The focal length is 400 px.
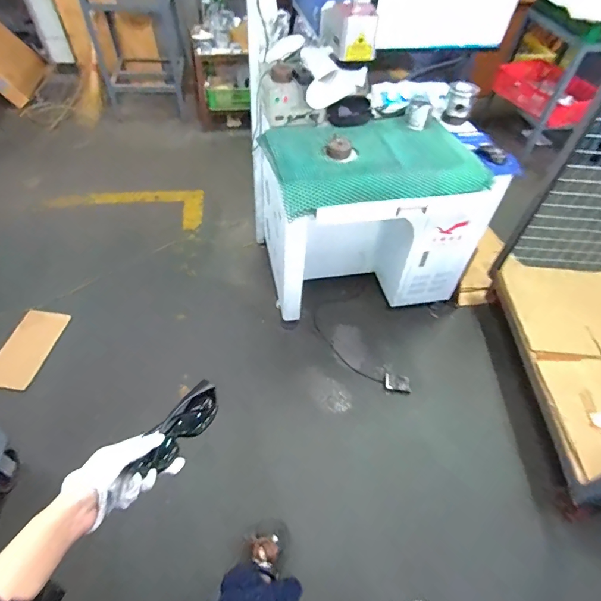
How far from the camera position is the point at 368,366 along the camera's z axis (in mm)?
1750

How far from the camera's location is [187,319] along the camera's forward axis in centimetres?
192.1

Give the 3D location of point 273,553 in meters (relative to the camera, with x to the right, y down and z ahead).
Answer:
(-0.079, 0.739, 1.157)

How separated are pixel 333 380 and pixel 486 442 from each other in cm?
64.5

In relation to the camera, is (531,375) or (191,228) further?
(191,228)

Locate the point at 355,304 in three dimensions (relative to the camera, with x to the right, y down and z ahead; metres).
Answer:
(0.268, 0.019, 1.924)

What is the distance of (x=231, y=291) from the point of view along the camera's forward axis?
1978 millimetres

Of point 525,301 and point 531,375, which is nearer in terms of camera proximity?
point 531,375

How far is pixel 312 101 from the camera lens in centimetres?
137.5

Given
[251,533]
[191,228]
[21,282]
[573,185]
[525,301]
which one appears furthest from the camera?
[191,228]

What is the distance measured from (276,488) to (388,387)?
0.618 meters

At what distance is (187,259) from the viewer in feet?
6.996

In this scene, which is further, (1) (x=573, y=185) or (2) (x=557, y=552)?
(1) (x=573, y=185)

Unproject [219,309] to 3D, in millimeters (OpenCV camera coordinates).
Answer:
(-395, 42, 1924)

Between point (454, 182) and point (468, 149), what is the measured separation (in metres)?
0.176

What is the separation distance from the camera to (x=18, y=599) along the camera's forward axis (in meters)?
0.362

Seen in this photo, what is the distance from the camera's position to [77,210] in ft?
7.109

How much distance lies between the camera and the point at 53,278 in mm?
1984

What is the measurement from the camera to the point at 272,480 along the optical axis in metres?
1.398

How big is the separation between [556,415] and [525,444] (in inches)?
8.31

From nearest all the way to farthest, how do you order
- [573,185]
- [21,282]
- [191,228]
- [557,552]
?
[557,552]
[573,185]
[21,282]
[191,228]

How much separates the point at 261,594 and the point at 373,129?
1.556 m

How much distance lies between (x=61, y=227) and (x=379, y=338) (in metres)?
1.751
